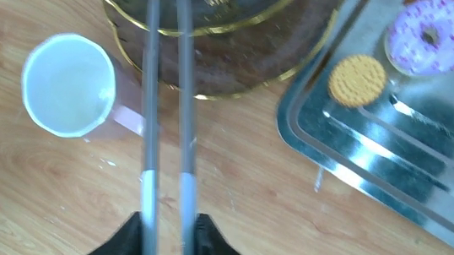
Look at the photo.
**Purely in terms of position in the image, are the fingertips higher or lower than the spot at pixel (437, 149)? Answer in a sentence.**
In the image, the fingertips appear lower than the spot at pixel (437, 149).

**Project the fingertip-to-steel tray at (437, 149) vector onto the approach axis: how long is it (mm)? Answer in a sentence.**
The steel tray is 156 millimetres ahead.

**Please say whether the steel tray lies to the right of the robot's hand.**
yes

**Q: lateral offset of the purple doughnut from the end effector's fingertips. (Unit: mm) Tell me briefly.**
Should be 217 millimetres right.

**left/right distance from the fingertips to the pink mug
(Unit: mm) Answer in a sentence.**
It comes to 96 millimetres left.

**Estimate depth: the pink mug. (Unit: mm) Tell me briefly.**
Somewhere near 340 millimetres.

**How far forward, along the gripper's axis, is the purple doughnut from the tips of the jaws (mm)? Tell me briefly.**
Approx. 215 millimetres.

